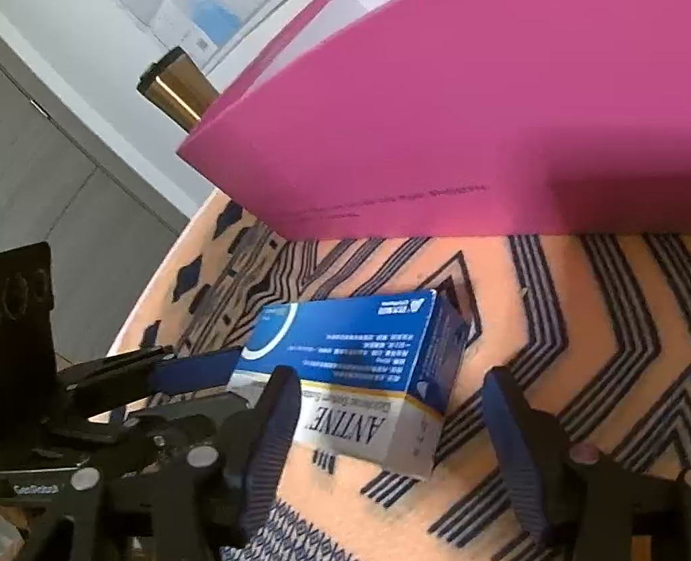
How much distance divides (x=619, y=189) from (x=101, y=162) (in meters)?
1.559

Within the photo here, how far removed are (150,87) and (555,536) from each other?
57.6 cm

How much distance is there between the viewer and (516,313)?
13.9 centimetres

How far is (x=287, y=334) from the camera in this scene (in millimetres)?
177

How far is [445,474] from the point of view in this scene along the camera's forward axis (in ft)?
0.397

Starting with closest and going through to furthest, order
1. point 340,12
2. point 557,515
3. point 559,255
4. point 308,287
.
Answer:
point 557,515 → point 559,255 → point 308,287 → point 340,12

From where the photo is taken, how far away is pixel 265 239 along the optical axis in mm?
336

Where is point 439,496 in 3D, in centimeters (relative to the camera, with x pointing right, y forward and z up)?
(2.9, 11.7, -7.0)

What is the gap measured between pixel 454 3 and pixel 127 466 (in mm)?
184

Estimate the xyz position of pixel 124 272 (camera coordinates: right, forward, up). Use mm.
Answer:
(-801, 1343, 24)

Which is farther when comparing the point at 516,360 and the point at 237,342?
the point at 237,342

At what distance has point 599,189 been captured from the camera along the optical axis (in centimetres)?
11.2

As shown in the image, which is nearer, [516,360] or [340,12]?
[516,360]

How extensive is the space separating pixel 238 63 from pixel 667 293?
2.313ft

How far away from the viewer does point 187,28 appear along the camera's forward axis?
592 mm

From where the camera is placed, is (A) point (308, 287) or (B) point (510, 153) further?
(A) point (308, 287)

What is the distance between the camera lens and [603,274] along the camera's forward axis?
0.397 ft

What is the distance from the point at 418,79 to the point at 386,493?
0.136 m

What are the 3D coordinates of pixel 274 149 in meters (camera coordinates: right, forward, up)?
(-0.034, 0.185, 0.061)

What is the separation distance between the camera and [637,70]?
0.069 metres

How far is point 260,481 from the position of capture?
0.080 m

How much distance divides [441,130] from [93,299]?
147.7cm

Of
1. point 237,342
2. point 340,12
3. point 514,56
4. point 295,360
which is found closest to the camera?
point 514,56
